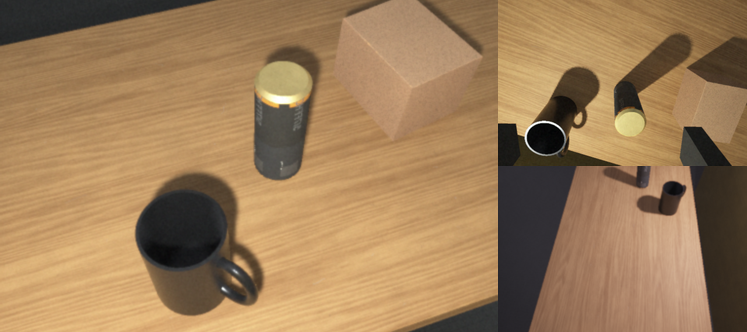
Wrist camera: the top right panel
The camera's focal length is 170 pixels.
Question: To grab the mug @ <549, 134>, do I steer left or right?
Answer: That's left.

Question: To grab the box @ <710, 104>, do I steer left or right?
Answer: That's right.

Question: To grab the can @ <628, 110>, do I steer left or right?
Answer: That's right.

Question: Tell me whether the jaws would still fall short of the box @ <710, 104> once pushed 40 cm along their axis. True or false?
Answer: false

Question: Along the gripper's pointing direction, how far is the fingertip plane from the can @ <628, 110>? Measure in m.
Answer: Something like 0.152 m.

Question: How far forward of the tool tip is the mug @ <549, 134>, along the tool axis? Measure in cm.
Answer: Still 22.8 cm.

